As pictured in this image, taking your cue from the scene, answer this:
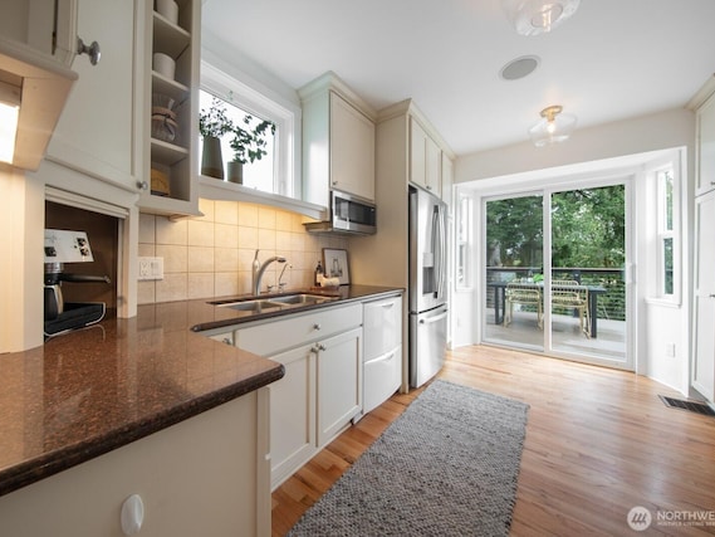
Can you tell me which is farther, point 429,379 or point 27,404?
point 429,379

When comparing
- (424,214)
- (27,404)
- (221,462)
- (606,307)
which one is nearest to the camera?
(27,404)

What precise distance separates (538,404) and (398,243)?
5.41 feet

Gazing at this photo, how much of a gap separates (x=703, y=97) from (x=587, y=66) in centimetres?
113

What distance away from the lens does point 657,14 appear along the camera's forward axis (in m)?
1.60

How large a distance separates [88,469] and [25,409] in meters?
0.15

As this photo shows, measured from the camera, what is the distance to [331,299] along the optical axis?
1.68 metres

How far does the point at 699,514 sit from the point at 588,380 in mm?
1623

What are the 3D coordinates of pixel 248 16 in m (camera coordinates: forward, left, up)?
(1.53, 0.61, 1.39)

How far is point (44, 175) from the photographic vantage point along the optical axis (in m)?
0.70

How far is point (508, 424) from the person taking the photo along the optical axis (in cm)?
197

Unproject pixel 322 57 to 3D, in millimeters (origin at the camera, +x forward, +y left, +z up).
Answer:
(1861, 241, 1397)

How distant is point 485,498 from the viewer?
4.44 ft

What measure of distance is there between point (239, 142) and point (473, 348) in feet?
11.3

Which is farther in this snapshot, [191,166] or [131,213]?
[191,166]

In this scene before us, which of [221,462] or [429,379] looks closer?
[221,462]

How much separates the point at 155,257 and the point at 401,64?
1986 millimetres

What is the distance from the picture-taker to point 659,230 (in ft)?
9.60

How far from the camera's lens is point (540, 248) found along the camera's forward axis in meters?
3.54

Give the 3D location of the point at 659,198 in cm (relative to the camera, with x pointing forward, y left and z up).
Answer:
(293, -291, 69)

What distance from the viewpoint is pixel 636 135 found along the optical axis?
8.82 feet

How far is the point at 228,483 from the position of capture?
565 mm

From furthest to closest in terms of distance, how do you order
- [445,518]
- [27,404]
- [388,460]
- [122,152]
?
[388,460] > [445,518] > [122,152] > [27,404]
